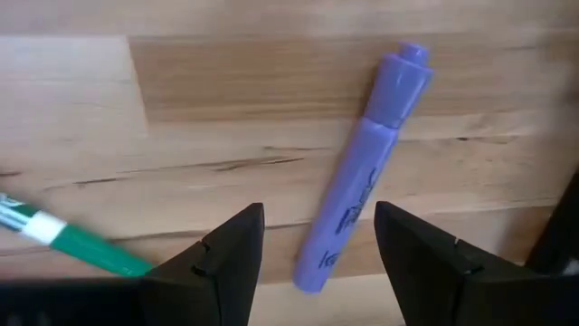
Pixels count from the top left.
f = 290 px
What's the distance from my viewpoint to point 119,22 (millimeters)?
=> 98 mm
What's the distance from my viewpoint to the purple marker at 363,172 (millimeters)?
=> 125 mm
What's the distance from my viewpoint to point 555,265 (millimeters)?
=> 181 mm
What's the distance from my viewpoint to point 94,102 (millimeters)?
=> 110 mm
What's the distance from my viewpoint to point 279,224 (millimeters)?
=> 150 mm
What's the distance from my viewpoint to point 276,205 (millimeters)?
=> 144 mm
